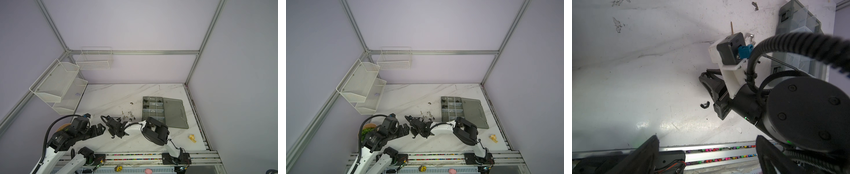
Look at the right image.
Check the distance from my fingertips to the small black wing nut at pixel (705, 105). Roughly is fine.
~7 in
